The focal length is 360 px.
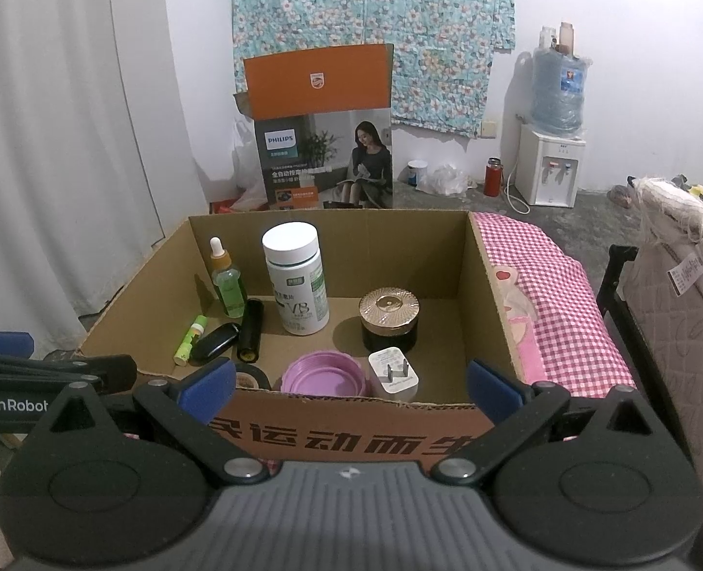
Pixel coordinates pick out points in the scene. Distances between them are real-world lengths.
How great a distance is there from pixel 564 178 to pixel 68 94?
212.4 centimetres

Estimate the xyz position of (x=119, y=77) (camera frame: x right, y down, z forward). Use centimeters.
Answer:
(-95.5, -85.0, 108.3)

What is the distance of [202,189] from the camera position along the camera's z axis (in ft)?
4.653

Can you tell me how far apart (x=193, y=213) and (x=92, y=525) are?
5.318ft

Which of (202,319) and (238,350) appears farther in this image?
(202,319)

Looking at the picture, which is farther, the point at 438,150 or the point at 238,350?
the point at 438,150

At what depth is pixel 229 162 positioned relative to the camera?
1621mm

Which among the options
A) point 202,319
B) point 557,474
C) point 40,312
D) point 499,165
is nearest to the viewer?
point 557,474

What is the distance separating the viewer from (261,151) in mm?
1128

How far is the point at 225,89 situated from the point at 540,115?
150.4 centimetres

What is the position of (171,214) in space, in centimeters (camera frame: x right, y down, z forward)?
(-81.1, -31.9, 148.1)

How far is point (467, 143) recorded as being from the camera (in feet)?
5.520

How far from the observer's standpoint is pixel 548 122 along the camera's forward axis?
1379mm

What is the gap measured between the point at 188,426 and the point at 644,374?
781mm

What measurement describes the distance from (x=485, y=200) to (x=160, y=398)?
1.753 m

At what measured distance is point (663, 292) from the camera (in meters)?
0.494

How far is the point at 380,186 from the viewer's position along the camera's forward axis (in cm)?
121.5

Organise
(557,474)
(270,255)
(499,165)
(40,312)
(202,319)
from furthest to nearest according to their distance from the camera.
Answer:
(499,165) → (40,312) → (202,319) → (270,255) → (557,474)

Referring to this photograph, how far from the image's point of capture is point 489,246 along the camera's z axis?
0.482 m

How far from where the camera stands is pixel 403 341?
344 mm

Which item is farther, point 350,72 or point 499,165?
point 499,165

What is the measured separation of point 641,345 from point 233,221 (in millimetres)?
766

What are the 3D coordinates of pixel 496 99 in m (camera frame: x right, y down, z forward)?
(0.720, -0.918, 1.530)
